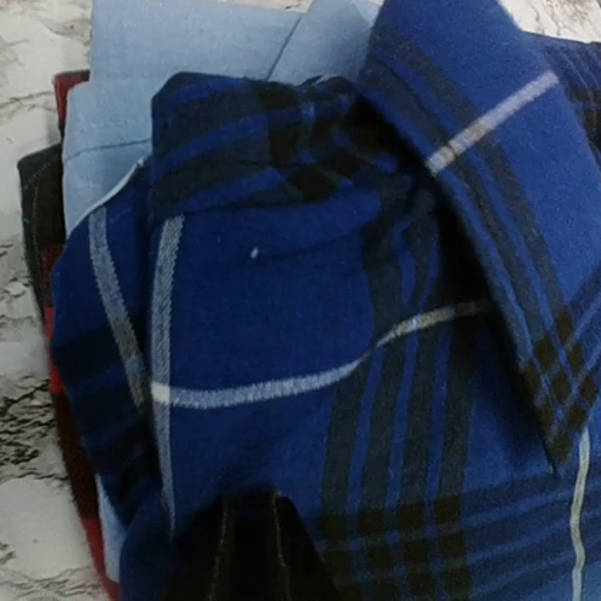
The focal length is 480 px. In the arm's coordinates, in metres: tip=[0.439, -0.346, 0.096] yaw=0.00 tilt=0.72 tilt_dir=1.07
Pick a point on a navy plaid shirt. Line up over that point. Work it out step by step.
Navy plaid shirt: pixel (388, 298)
Going straight down, the gripper lands at: (165, 449)
Gap right in the picture ≈ 0.016 m
Gap up in the picture ≈ 0.045 m
Picture right, in the arm's axes = (cos(yaw), sin(yaw)) = (cos(0.00), sin(0.00)) = (1.000, 0.000)
Picture up, in the arm's axes = (-sin(yaw), cos(yaw)) = (0.000, 1.000)
Move = gap right × picture right + gap up × picture up = 0.016 × (1.000, 0.000) + 0.045 × (0.000, 1.000) = (0.016, 0.045) m
Goal = tip + move = (0.439, -0.346) + (0.016, 0.045) = (0.455, -0.301) m
Length of the move = √(0.016² + 0.045²) = 0.048 m
Lined up before the move (within 0.02 m)? 0.048 ≥ 0.02, so no
